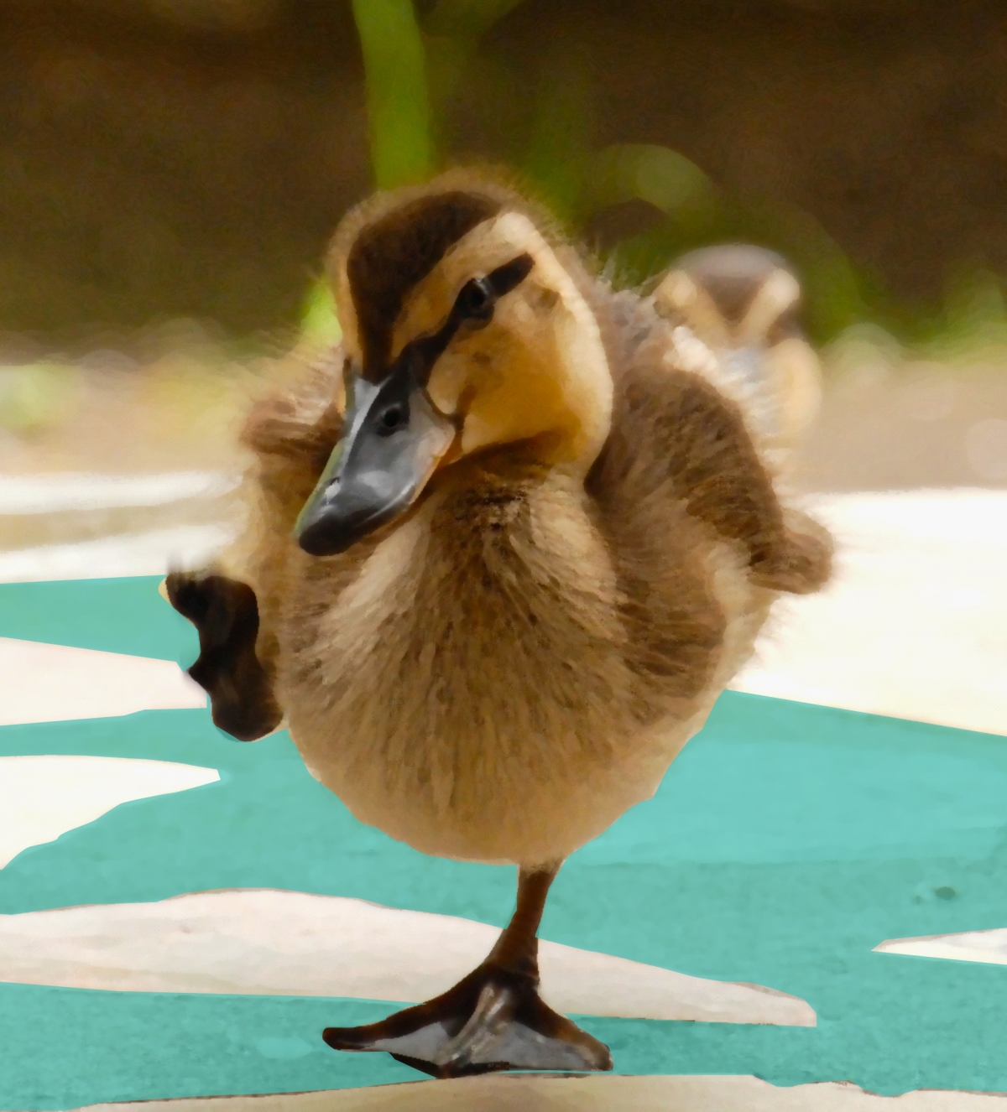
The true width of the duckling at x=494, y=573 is 96 millimeters.
